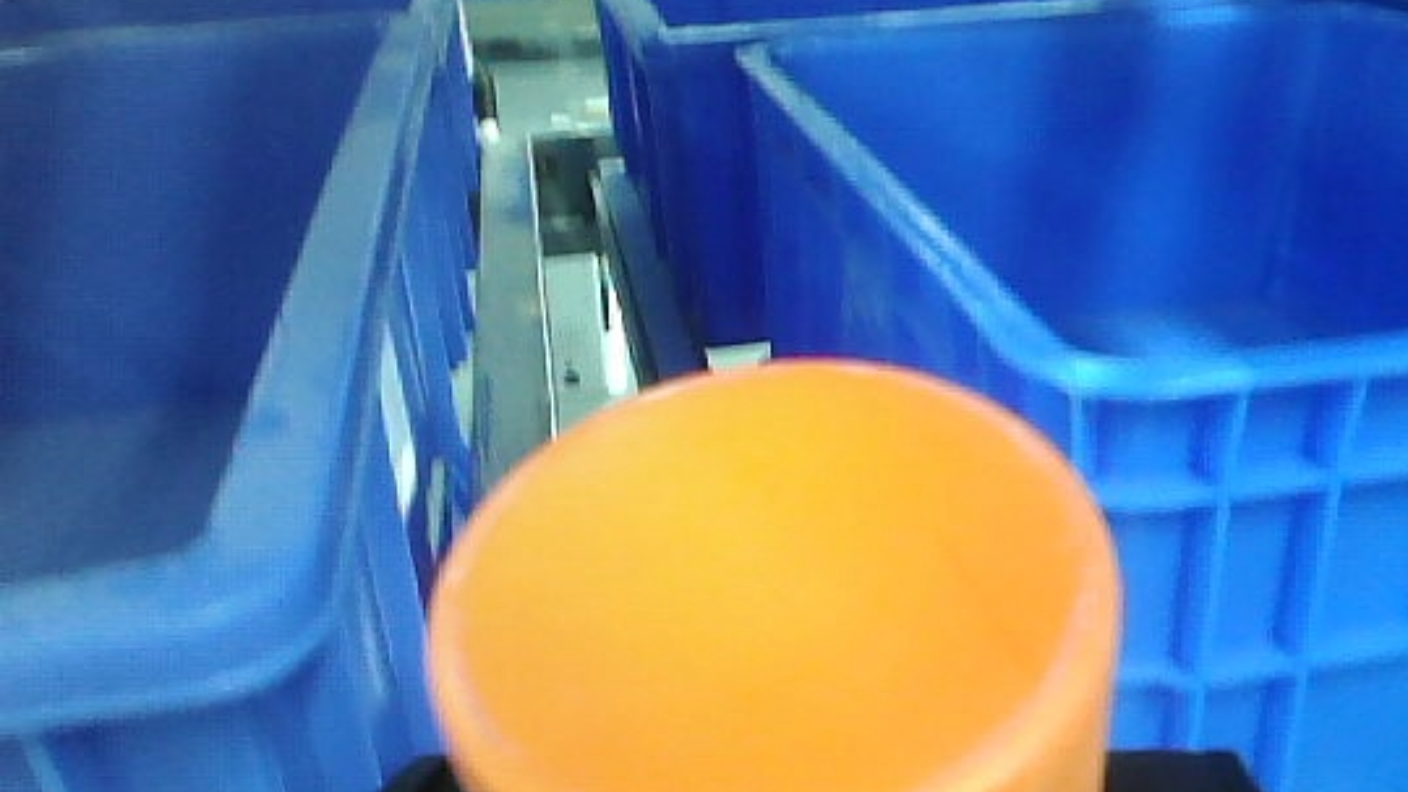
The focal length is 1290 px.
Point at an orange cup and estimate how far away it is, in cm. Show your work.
Pixel: (771, 607)
Edge pixels: (450, 756), (1103, 756)
Apparent size = 1103 - 450 = 653 px
Actual size ~ 4.1 cm
Depth = focal length * actual size / apparent size = 1290 * 4.1 / 653 = 8.1 cm
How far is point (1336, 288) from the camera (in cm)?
66.8
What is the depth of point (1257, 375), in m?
0.259
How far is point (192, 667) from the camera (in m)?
0.188
